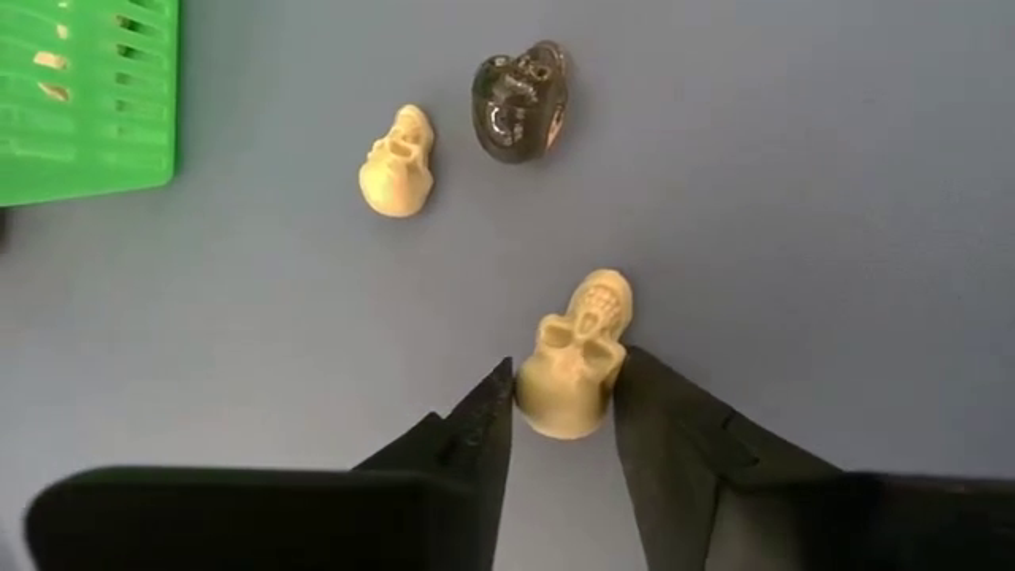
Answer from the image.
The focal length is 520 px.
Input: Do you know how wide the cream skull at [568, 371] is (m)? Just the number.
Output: 0.016
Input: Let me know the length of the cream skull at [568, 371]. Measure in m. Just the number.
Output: 0.034
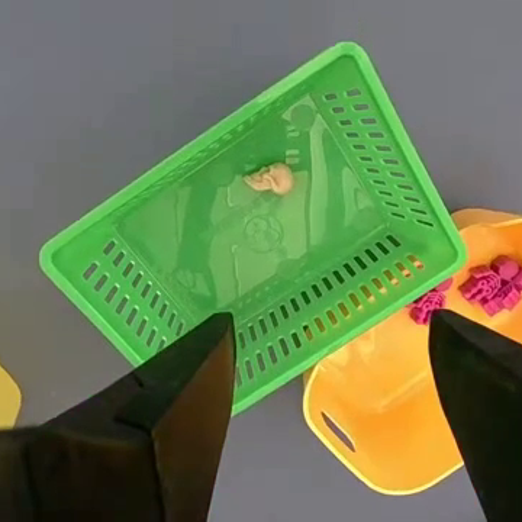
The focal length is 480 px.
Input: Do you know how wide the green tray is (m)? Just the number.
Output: 0.149
